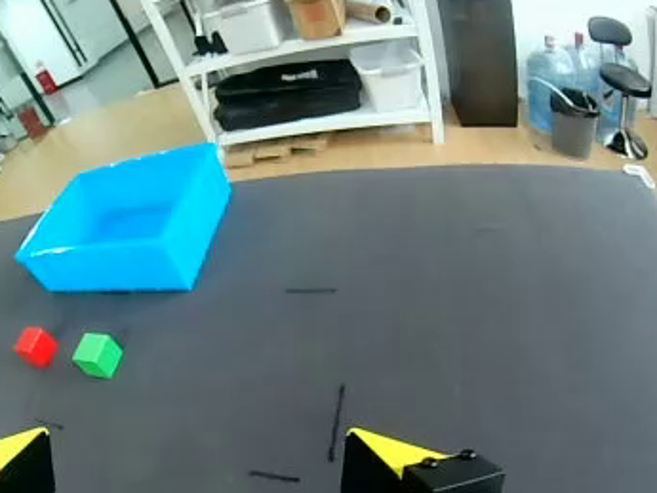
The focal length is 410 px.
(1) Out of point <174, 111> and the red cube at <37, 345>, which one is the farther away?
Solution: From the camera's viewpoint, the farther of point <174, 111> and the red cube at <37, 345> is point <174, 111>.
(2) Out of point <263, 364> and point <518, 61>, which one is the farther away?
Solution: From the camera's viewpoint, the farther of point <263, 364> and point <518, 61> is point <518, 61>.
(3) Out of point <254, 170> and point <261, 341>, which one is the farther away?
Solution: From the camera's viewpoint, the farther of point <254, 170> and point <261, 341> is point <254, 170>.
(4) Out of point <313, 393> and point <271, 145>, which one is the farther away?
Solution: From the camera's viewpoint, the farther of point <313, 393> and point <271, 145> is point <271, 145>.
